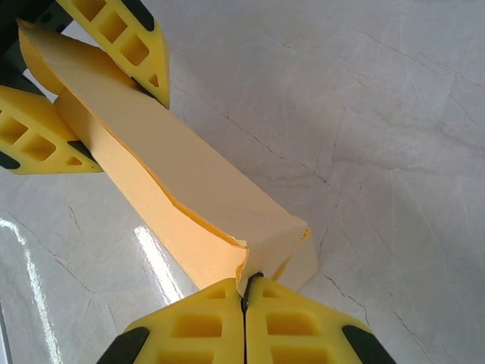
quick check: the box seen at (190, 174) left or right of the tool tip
left
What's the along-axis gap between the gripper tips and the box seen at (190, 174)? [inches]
1.0
